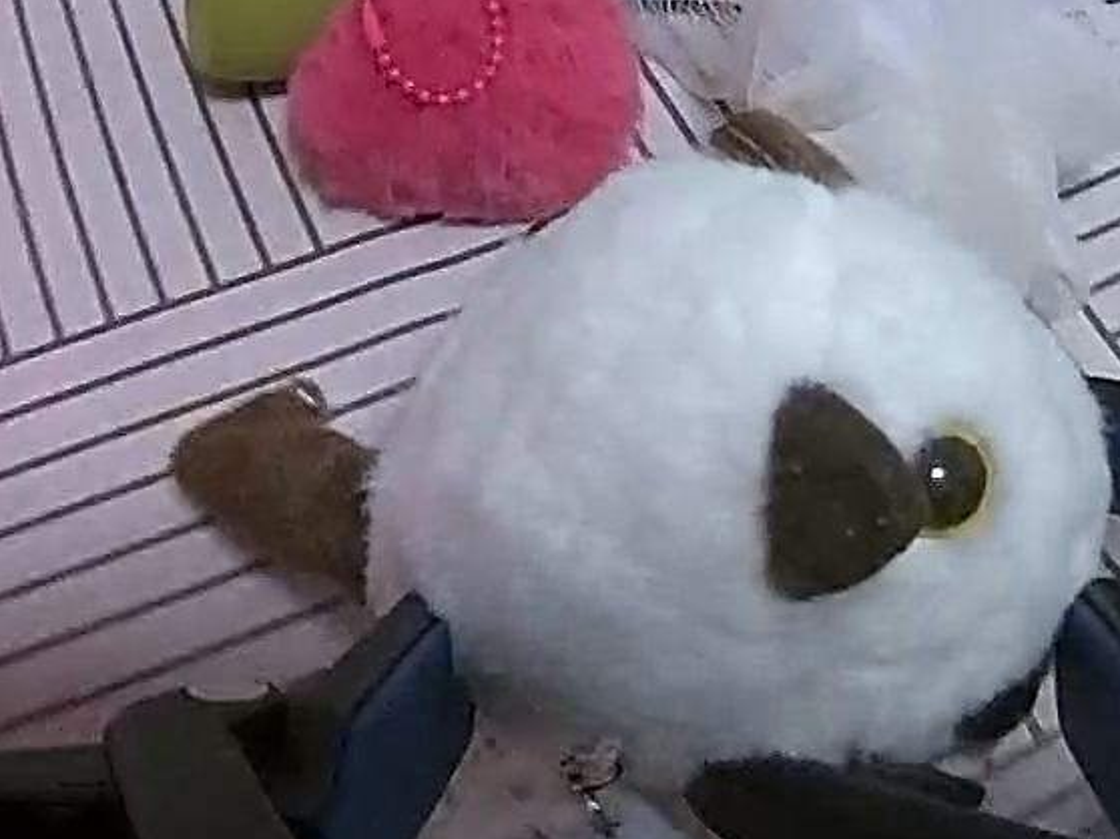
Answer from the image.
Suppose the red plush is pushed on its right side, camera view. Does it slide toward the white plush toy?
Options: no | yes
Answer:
no
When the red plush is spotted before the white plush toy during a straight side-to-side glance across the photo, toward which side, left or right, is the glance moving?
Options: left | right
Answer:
right
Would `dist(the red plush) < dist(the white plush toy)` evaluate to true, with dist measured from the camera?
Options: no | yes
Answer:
no
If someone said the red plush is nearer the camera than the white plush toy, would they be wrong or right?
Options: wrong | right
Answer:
wrong
